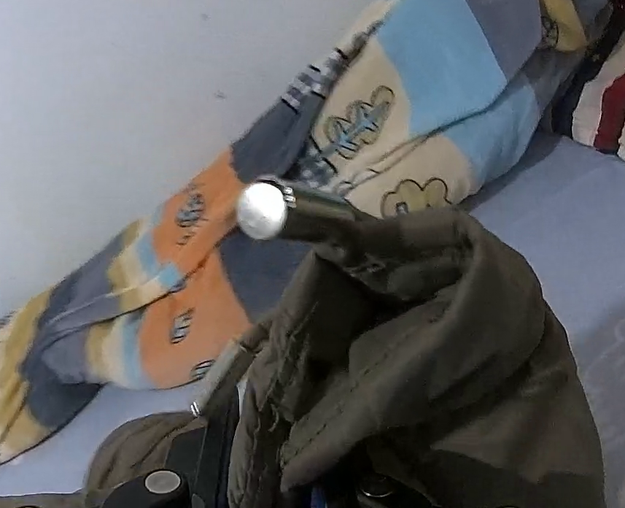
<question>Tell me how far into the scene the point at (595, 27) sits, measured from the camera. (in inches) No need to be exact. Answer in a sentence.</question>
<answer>In camera coordinates, the point at (595, 27) has a depth of 16 in.</answer>
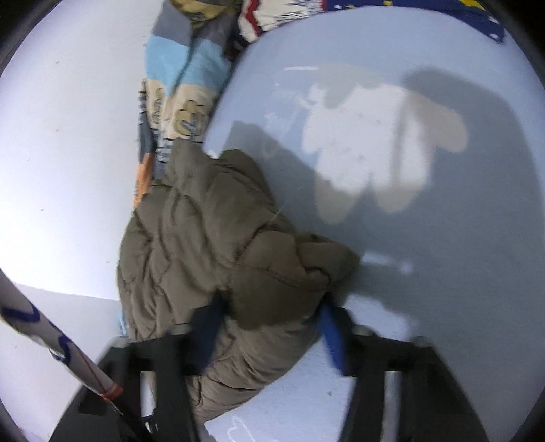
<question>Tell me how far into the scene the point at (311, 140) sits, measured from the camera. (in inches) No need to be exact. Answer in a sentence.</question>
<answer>In camera coordinates, the point at (311, 140) has a depth of 6 in.</answer>
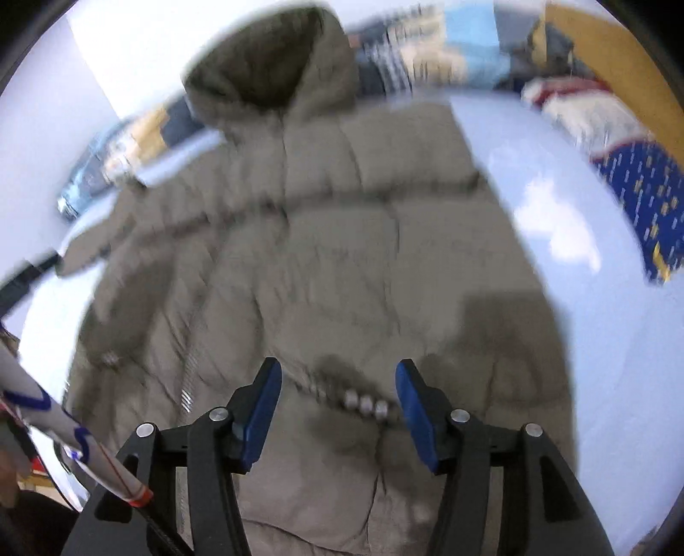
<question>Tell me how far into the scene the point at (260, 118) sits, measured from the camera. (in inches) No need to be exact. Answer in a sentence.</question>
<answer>In camera coordinates, the point at (260, 118) has a depth of 14 in.</answer>
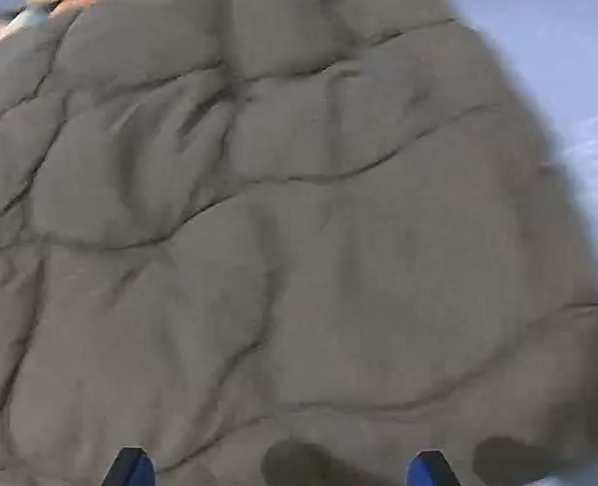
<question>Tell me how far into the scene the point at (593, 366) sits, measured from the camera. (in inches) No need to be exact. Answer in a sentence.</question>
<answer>In camera coordinates, the point at (593, 366) has a depth of 5 in.</answer>
